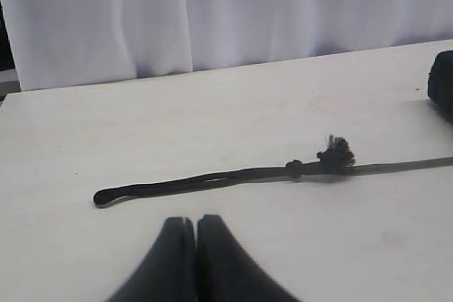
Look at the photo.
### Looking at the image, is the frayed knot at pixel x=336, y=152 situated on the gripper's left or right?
Looks like right.

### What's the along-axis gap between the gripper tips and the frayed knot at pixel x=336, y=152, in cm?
That'd be 32.3cm.

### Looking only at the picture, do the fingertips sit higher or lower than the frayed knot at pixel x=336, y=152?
The fingertips are lower in the picture.

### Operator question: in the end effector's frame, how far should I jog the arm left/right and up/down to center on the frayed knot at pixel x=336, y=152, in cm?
Move 14.5cm right and 9.0cm down.

